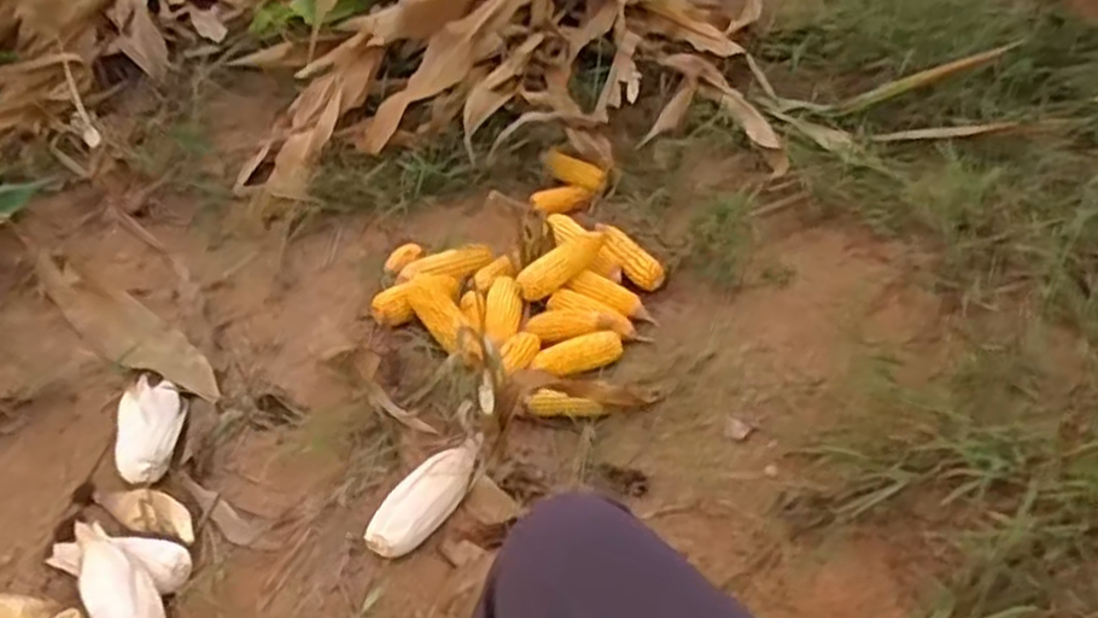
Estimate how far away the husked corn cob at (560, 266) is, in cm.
144.8
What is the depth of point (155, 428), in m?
1.226
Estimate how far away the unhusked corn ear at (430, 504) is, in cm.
109.5
